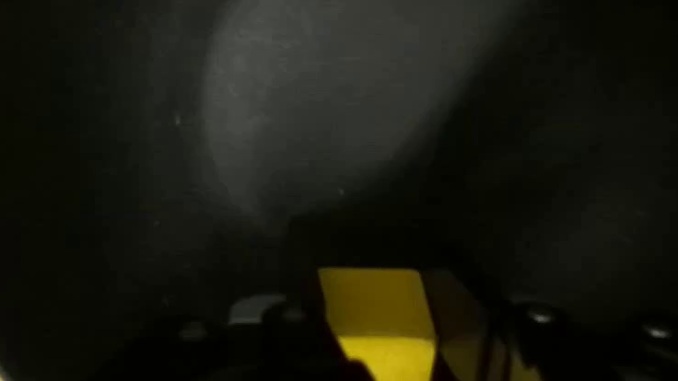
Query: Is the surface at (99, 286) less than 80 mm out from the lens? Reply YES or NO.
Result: NO
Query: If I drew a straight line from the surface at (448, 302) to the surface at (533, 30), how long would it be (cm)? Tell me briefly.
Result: The real-world distance between the surface at (448, 302) and the surface at (533, 30) is approximately 6.5 cm.
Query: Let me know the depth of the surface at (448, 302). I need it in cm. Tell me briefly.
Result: From the lens, the surface at (448, 302) is about 15.6 cm away.
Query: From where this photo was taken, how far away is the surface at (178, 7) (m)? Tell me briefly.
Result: The distance between the lens and the surface at (178, 7) is 0.151 m.
